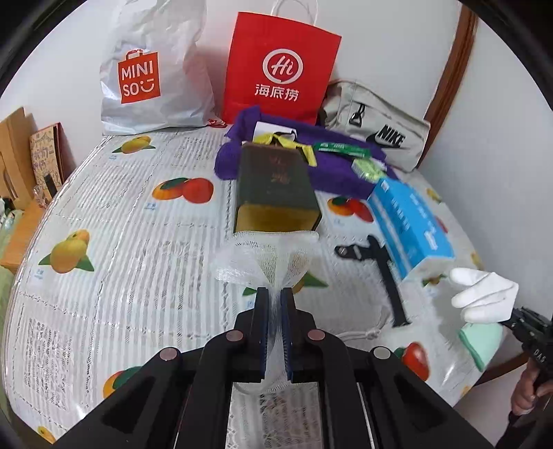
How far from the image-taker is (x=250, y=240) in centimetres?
14.0

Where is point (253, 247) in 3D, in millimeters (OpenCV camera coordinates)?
(-12, 4, 134)

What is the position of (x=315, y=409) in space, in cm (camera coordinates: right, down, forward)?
(3.5, 13.9, 13.1)

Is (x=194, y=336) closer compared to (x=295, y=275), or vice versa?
(x=295, y=275)

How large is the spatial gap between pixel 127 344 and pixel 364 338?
0.217 m

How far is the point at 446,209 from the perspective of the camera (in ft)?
1.456

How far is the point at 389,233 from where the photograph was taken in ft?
0.907

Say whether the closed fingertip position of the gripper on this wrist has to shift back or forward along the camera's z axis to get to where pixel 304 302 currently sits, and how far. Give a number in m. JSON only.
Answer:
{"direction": "forward", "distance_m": 0.065}

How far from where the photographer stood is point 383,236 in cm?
29.0

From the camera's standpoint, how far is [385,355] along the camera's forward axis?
6.1 centimetres

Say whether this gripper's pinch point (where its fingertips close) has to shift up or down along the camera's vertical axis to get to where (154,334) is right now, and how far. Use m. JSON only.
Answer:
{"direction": "down", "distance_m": 0.043}

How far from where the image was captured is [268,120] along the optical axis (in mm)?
407

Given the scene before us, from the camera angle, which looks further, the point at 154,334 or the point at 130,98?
the point at 130,98

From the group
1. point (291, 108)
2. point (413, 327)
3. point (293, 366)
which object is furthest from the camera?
point (291, 108)

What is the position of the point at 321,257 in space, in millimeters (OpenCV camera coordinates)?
(55, 20, 237)

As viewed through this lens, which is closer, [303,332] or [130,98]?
[303,332]

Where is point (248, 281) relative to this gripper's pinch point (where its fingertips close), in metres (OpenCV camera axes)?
(-0.014, -0.010, -0.008)

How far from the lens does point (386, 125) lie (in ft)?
1.390

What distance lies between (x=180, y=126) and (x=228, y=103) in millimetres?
117

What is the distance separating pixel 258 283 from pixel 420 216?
0.257 m

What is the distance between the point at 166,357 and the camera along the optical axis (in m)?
0.057

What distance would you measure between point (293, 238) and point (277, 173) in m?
0.097

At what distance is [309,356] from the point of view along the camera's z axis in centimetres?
6.9

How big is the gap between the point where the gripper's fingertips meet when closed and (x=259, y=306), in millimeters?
35

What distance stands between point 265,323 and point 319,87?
49.2 cm

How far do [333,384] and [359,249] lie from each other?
0.231 metres

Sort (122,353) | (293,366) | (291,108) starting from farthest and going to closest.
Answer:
(291,108) → (122,353) → (293,366)
